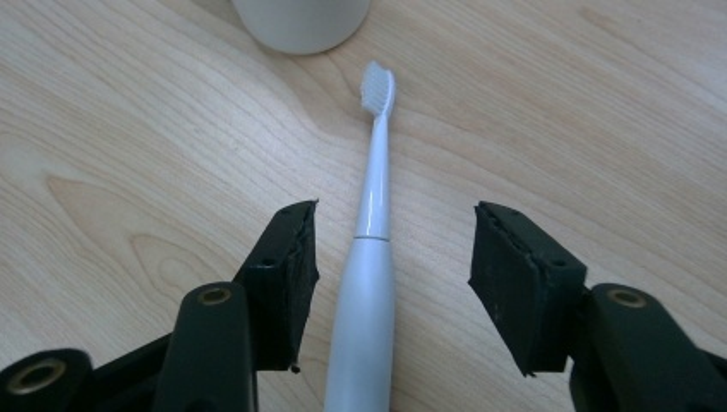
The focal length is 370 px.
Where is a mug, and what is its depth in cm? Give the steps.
Pixel: (299, 26)
Edge pixels: (247, 27), (357, 27)
Size in pixels = 357 − 247 = 110 px
Real size ≈ 5.4 cm
Distance = focal length × real size / size in pixels = 370 × 5.4 / 110 = 18.2 cm
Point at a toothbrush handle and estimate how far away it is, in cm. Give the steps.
Pixel: (362, 347)
Edge pixels: (334, 323), (392, 329)
Size in pixels = √((392 − 334)² + (329 − 323)²) = 58 px
Real size ≈ 2.3 cm
Distance = focal length × real size / size in pixels = 370 × 2.3 / 58 = 14.7 cm
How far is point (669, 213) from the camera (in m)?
0.165
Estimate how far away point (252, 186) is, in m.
0.178
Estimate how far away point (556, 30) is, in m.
0.190
